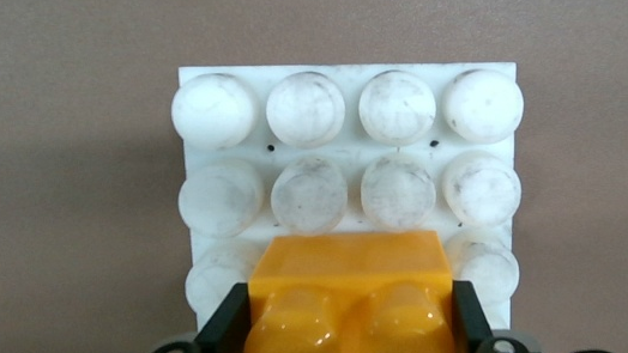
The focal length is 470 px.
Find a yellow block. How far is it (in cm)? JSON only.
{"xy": [340, 300], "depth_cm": 13.8}
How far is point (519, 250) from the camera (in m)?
0.195
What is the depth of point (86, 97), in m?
0.175
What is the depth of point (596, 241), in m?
0.198
